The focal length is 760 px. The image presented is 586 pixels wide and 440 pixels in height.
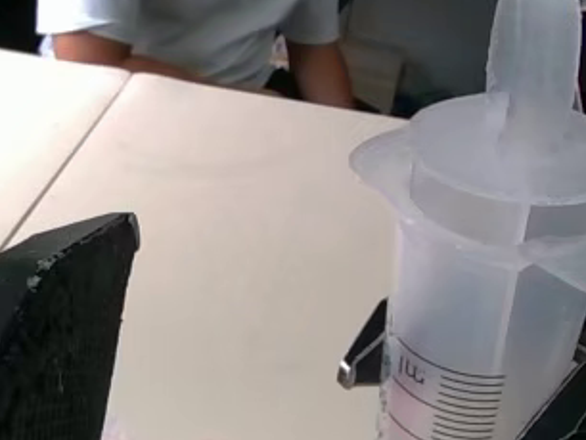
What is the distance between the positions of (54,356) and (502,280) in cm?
8.3

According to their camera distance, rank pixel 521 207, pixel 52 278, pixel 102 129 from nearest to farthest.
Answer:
pixel 52 278, pixel 521 207, pixel 102 129

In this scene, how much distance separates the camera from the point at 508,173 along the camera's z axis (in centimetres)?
12.7

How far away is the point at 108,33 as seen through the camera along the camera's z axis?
88.8 cm

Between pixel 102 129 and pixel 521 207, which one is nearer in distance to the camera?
pixel 521 207

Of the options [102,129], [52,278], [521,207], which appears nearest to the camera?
[52,278]

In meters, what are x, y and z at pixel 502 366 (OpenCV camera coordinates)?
(0.039, 0.028, 0.142)

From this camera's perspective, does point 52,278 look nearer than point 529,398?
Yes

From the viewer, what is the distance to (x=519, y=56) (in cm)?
13.0

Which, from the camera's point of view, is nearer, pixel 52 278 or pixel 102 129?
pixel 52 278

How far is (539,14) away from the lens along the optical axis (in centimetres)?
12.6

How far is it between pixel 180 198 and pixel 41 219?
9.5 cm

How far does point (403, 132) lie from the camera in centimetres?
14.6

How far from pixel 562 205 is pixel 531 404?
0.047m

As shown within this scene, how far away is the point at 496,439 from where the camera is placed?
153 mm

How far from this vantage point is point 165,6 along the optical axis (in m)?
0.942

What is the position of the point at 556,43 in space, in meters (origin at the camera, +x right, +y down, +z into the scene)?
(0.045, -0.031, 0.127)

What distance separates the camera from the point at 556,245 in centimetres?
12.6

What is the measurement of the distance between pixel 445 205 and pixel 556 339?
35 millimetres

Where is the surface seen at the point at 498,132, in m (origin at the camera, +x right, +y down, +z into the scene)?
(0.037, -0.016, 0.136)

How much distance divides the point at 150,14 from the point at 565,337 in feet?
2.902

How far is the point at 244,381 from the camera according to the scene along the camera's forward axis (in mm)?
391

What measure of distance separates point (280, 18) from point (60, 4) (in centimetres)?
28.0
